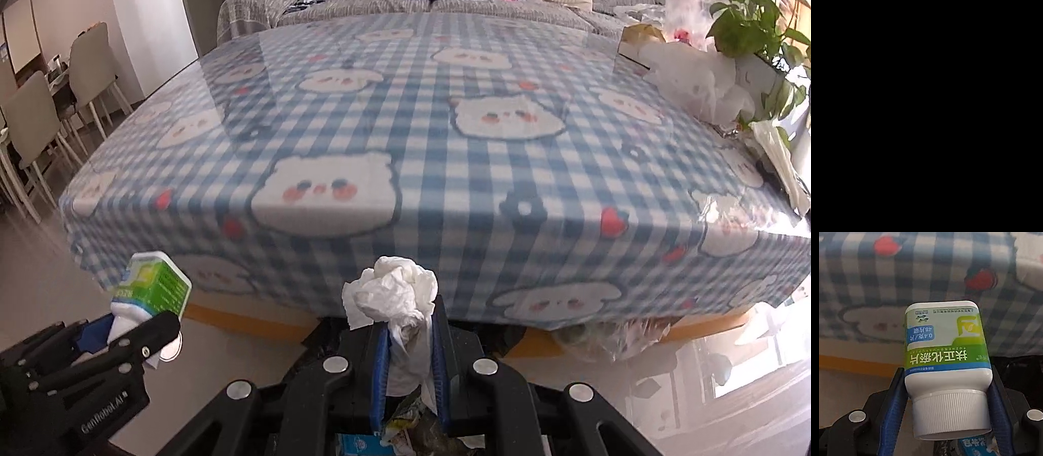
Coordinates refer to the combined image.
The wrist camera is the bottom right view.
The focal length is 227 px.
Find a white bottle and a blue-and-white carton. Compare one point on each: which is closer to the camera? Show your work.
White bottle: pixel (945, 358), depth ≈ 10.0 cm
Blue-and-white carton: pixel (978, 452), depth ≈ 37.4 cm
Depths: 10.0 < 37.4
Answer: white bottle
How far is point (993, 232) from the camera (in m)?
0.19
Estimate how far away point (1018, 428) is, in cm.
7.1
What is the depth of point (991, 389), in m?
0.10
